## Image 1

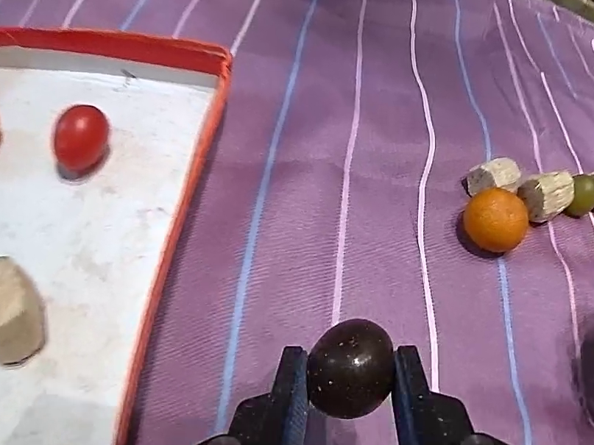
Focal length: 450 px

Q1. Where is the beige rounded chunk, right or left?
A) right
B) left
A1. B

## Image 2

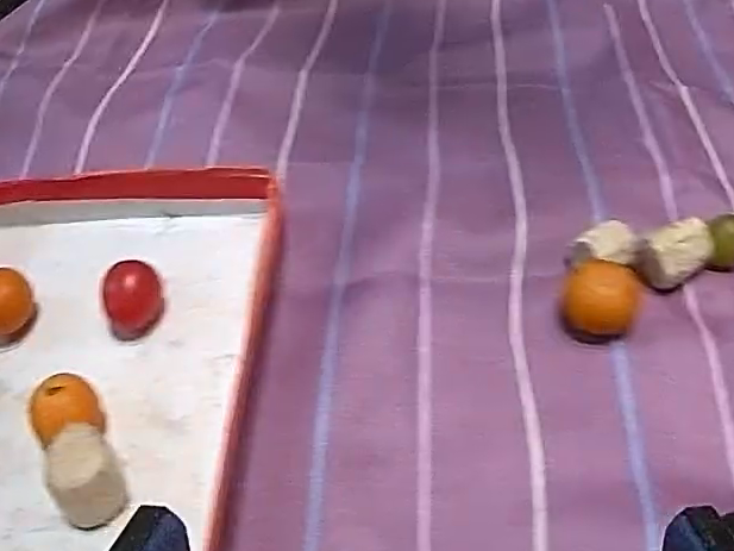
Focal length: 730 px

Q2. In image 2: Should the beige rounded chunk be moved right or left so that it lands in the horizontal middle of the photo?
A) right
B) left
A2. A

